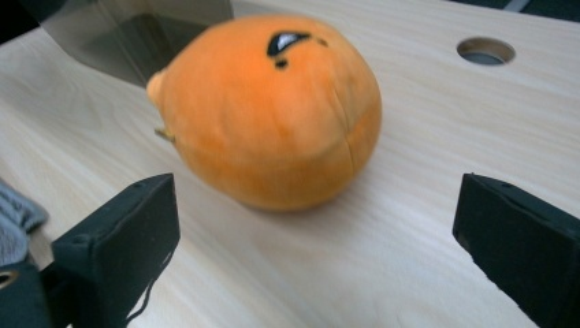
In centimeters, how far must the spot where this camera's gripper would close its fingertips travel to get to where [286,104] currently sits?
4.3

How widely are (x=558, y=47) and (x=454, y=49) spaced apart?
0.293 ft

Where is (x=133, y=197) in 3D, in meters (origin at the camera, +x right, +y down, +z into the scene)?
(-0.038, 0.008, 0.071)

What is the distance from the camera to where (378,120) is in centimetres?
17.6

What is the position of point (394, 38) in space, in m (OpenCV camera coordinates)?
(0.112, -0.133, 0.315)

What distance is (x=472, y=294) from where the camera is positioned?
159mm

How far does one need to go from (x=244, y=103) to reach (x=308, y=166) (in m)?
0.044

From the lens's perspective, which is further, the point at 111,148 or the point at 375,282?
the point at 111,148

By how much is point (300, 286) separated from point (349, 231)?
0.150 feet

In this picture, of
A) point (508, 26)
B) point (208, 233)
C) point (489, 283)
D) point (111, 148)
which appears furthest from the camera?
point (508, 26)

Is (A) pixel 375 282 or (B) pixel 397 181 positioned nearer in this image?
(A) pixel 375 282

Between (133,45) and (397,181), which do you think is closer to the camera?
(397,181)

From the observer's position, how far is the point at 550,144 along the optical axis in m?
0.212

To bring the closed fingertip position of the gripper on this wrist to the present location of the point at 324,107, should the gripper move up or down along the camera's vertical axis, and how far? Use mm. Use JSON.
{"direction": "up", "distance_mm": 33}

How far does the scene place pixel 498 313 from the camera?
6.00 inches

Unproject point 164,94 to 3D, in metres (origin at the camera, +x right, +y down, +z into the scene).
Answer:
(-0.071, -0.039, 0.169)

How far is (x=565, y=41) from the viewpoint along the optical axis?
28.0cm

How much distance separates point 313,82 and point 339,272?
109 millimetres

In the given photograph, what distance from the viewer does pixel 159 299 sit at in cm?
17.6

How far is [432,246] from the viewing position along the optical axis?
6.97 inches

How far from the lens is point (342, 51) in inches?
6.13

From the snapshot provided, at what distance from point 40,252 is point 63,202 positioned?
0.130 ft

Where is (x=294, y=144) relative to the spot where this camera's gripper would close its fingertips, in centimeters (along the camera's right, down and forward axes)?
(-0.6, -1.6, 2.8)

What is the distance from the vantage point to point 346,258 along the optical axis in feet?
0.587

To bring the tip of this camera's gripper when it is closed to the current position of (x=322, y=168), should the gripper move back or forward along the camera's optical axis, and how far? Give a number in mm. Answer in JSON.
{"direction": "forward", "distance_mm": 39}

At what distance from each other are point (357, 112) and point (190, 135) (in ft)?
0.289

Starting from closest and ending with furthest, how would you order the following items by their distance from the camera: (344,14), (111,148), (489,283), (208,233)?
(489,283) → (208,233) → (111,148) → (344,14)
